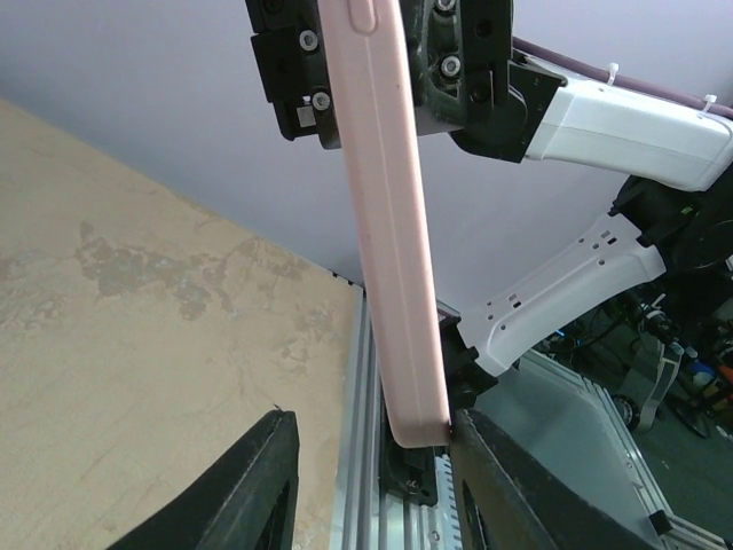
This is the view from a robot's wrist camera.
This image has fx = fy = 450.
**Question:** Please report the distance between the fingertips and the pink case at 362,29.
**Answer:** approx. 7.6 centimeters

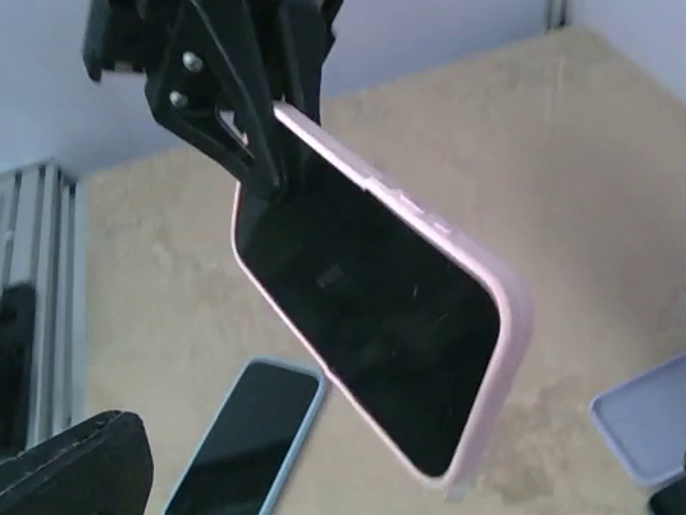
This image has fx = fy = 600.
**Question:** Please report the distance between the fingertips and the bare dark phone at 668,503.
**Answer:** approx. 38.8 centimeters

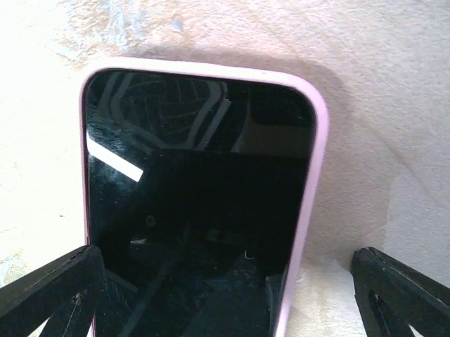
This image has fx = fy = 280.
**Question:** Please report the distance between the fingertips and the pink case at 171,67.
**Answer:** approx. 6.7 centimeters

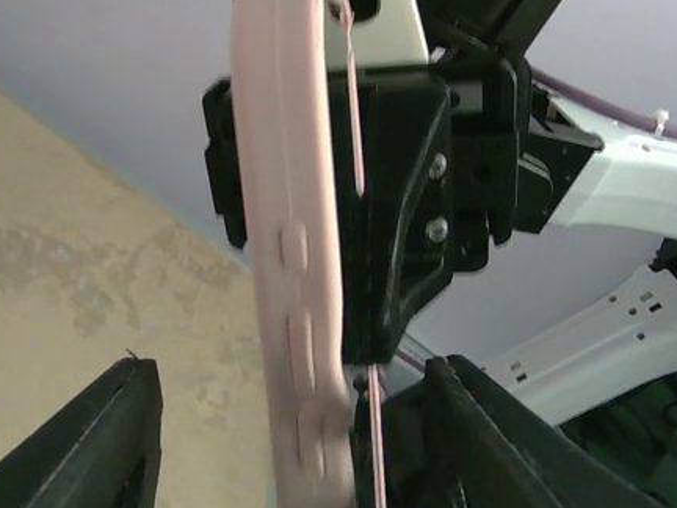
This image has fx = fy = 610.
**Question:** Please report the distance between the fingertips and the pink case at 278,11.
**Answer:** approx. 5.7 centimeters

